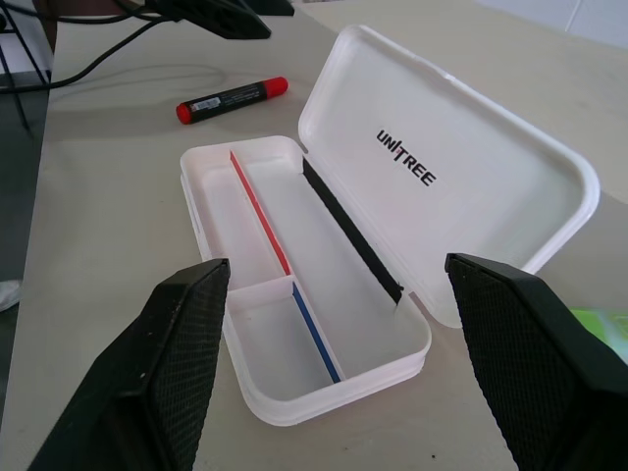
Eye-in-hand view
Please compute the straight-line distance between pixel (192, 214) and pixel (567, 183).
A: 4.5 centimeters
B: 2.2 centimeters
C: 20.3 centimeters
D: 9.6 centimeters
C: 20.3 centimeters

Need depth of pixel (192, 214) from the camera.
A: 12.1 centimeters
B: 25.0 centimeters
B: 25.0 centimeters

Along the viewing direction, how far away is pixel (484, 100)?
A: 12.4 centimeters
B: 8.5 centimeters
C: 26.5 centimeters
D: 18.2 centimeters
D: 18.2 centimeters

